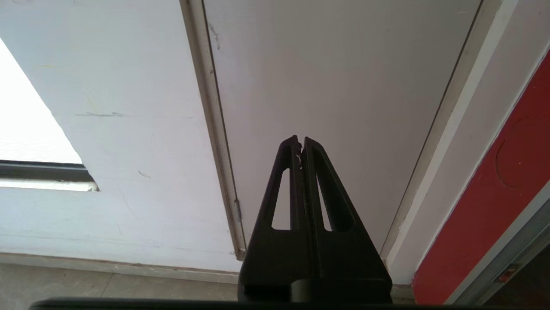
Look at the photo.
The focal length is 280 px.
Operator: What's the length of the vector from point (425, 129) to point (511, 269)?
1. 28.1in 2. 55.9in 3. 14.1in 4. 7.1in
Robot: 3. 14.1in
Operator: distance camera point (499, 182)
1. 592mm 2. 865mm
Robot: 1. 592mm
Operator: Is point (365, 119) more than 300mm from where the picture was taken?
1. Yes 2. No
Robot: 1. Yes
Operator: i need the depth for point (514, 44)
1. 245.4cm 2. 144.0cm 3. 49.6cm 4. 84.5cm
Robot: 3. 49.6cm
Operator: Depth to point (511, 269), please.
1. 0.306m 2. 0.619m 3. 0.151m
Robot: 2. 0.619m
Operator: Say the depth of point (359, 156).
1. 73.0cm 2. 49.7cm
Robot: 1. 73.0cm
